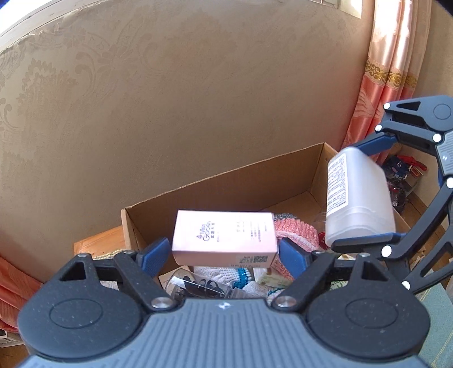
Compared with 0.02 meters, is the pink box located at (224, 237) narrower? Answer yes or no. no
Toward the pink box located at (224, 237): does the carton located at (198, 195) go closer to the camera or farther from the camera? closer
